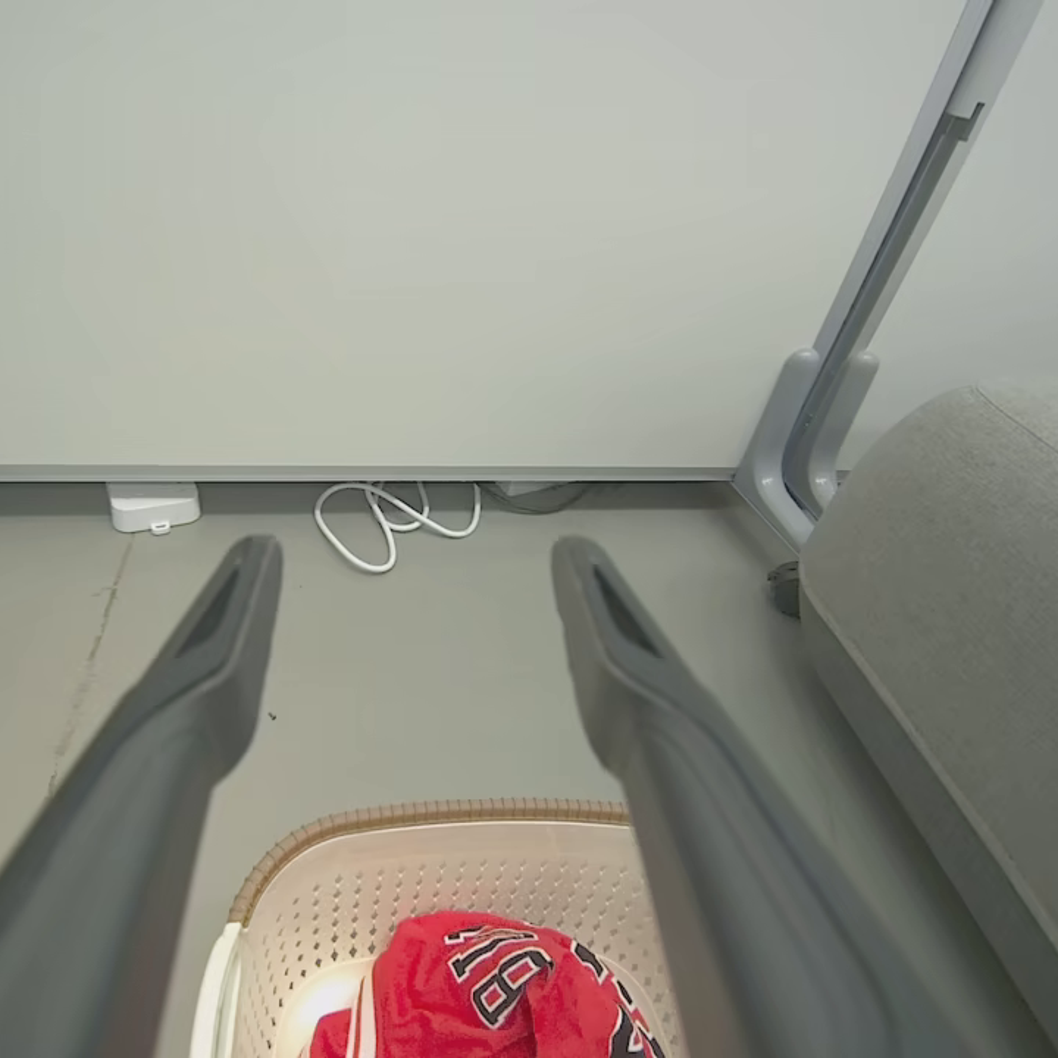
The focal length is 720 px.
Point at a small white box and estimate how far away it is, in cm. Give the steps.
Pixel: (150, 509)
Endpoints: (110, 507), (198, 509)
Size in the image = sqrt((198 - 110)^2 + (509 - 507)^2) = 88 px
Physical size ≈ 9.1 cm
Distance = focal length * physical size / size in the image = 720 * 9.1 / 88 = 74.5 cm
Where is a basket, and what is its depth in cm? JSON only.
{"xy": [529, 861], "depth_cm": 42.5}
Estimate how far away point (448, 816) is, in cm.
39.7
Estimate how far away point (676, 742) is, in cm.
6.6
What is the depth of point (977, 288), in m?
0.775
